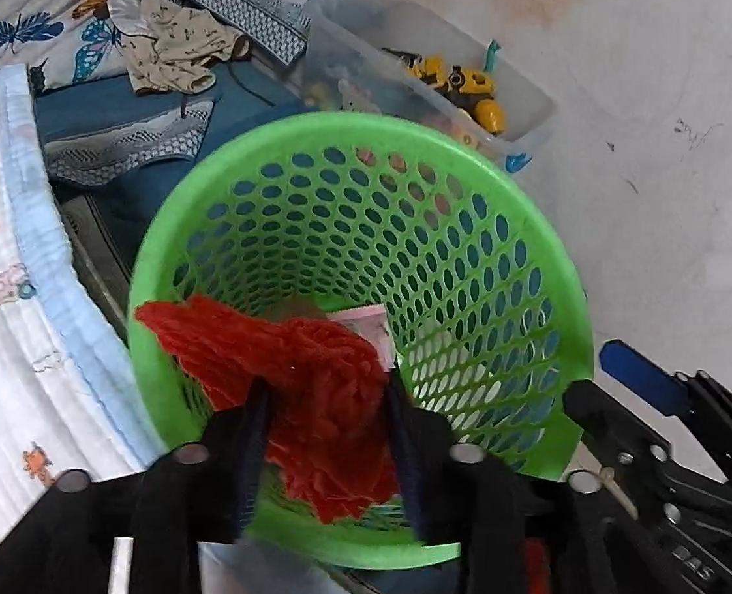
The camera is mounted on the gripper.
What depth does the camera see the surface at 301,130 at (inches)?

9.1

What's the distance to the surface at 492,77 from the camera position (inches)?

26.6

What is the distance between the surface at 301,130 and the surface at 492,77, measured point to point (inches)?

24.5

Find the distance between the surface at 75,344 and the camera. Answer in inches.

6.5

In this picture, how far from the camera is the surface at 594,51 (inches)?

21.3

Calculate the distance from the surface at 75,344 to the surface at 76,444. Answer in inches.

2.0

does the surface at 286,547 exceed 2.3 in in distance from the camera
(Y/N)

Y

